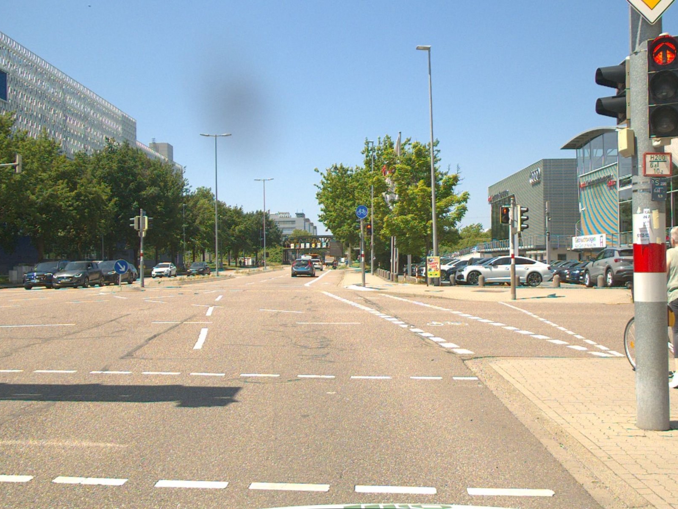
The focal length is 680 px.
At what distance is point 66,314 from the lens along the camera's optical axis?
17.7 meters

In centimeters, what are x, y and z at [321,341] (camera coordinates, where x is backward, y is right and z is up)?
(-1200, -30, -145)

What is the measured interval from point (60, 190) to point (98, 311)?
47.2 metres

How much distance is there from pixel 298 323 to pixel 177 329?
2.64 meters

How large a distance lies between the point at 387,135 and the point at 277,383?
193 ft

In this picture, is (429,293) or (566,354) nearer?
(566,354)

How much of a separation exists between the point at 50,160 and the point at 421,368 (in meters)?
55.0

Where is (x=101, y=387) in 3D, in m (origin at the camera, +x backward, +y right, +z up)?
(-7.71, -2.64, -1.41)

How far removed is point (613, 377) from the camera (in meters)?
8.23

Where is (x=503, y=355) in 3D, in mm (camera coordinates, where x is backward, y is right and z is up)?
(-10140, 2457, -1430)

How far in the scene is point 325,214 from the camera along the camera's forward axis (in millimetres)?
78745

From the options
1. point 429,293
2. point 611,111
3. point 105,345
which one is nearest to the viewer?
point 611,111

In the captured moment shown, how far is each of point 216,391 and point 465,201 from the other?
2652cm

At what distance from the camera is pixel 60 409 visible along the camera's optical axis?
6.58 meters

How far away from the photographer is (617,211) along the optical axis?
54.1 metres

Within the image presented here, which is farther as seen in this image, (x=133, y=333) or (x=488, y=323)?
(x=488, y=323)

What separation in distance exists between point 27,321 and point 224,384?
9489 mm

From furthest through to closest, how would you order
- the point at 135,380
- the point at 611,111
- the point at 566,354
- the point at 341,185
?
the point at 341,185, the point at 566,354, the point at 135,380, the point at 611,111

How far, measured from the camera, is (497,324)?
14.3m

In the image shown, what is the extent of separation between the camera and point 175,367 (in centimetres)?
900

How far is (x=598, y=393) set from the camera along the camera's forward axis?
7291mm

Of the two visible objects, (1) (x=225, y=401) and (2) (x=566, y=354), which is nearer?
(1) (x=225, y=401)

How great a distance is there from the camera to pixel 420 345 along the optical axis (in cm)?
1132
